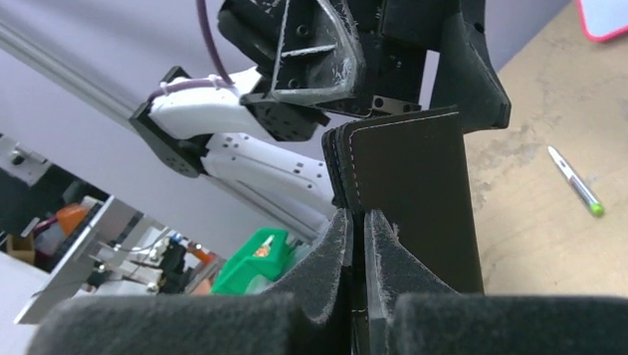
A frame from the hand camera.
### Taking depth into account, what's the distance between the silver pen at [574, 180] and the card holder at [417, 184]?
Just about 37.6 cm.

### Depth to the spot at pixel [369, 103], please.
Maybe 26.1 cm.

### In this picture, how far from the camera is the card holder at [417, 184]?
Depth: 14.6 cm.

### Of the spot at pixel [139, 123] and the silver pen at [574, 180], which lies nearer to the camera?
It's the silver pen at [574, 180].

### please estimate depth for the spot at pixel [508, 316]
Depth: 3.2 cm.

### Report the depth difference of the spot at pixel [69, 280] with respect to the spot at pixel [408, 170].
Around 107.9 cm, I think.

